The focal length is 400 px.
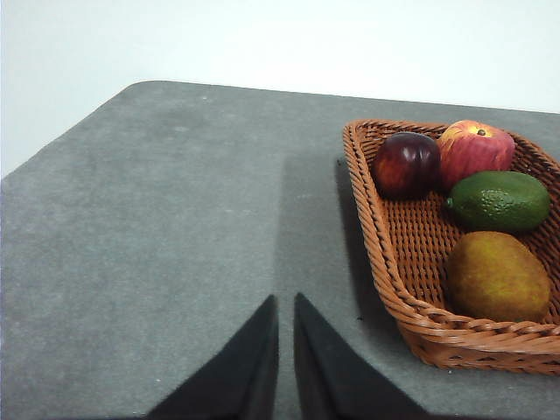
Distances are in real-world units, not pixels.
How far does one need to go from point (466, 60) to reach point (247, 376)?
735mm

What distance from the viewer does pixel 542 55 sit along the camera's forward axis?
0.670 meters

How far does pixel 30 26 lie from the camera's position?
64.9 centimetres

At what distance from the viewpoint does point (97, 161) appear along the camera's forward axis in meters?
0.439

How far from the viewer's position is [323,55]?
0.675 m

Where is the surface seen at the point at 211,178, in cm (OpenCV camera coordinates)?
(-8.1, -3.5, 42.6)

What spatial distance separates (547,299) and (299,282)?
15.7 cm

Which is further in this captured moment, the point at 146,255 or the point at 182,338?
the point at 146,255

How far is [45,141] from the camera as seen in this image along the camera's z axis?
756mm

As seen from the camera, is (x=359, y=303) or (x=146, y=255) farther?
(x=146, y=255)

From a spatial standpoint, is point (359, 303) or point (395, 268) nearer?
point (395, 268)

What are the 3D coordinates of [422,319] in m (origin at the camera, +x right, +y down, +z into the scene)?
(0.067, 0.054, 0.197)

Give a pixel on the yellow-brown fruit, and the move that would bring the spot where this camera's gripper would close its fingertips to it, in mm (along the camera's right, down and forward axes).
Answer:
(497, 276), offset (126, 10, 118)

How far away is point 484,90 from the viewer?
0.706 meters

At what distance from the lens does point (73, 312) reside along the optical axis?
0.260 meters

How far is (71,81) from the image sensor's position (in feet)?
2.293

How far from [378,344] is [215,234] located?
0.529 ft

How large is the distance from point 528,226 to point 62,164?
453 millimetres
